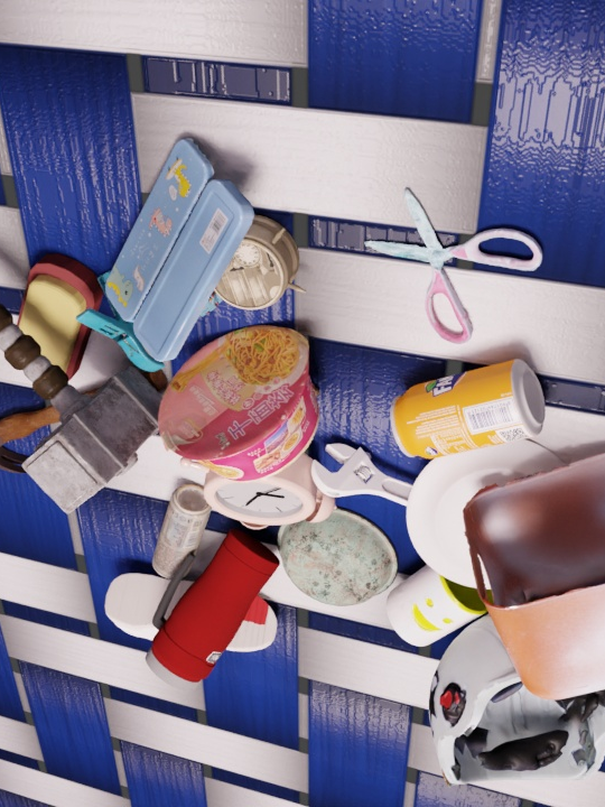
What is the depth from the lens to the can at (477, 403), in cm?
104.8
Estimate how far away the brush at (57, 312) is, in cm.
119.4
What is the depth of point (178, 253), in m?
1.03
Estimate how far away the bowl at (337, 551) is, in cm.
127.6
